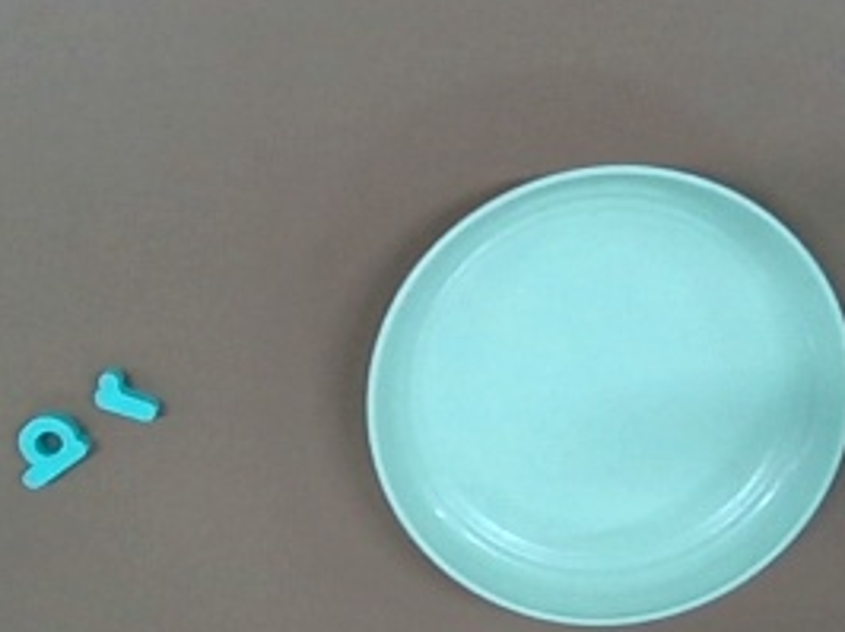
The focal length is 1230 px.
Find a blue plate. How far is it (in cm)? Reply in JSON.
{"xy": [611, 376], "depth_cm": 51.8}
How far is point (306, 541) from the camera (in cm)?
54.0
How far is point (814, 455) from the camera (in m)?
0.52
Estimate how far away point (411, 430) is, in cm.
51.3
